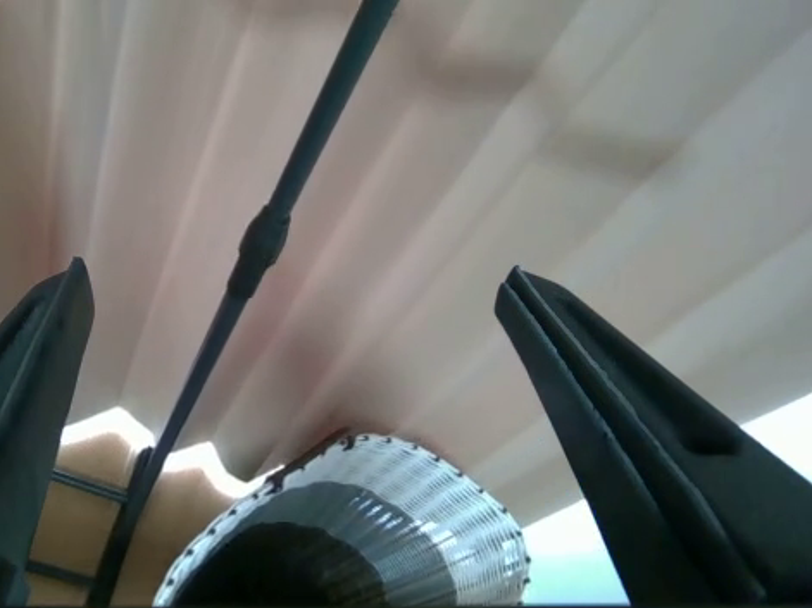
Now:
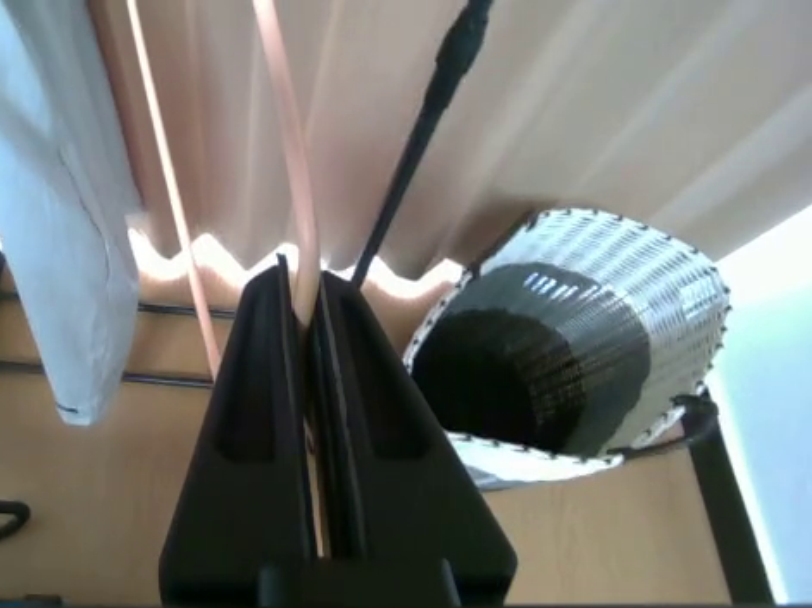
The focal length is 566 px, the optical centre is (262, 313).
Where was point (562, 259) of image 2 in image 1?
[383, 488]
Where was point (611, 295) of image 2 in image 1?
[426, 538]
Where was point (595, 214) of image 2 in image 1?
[415, 449]
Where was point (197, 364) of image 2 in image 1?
out of view
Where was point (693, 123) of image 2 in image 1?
[512, 381]
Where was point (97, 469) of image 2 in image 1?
out of view
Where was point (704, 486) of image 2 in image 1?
out of view
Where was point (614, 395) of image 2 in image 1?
out of view
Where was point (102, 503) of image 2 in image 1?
out of view
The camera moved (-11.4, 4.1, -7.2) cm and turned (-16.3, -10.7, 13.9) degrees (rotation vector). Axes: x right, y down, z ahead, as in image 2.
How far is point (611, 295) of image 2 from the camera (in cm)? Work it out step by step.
In image 1: (426, 538)
Lens distortion: small
Corrected for the turn = (426, 538) rotated by (16.3, 10.7, -13.9) degrees = (566, 319)
Shift in x = 566 - 611 = -45 px
Pixels from centre = 566 - 262 = 304 px
Depth = (focal length * move right - pixels from centre * move ahead) / shift = (566 * (-11.4) - 304 * (-7.2)) / (-45) = (-6452.4 - (-2188.8)) / (-45) = -4263.6 / (-45) = 94.7 cm
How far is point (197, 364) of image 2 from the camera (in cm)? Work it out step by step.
In image 1: out of view, so can't triangulate
Depth by eye ~ 118.6 cm
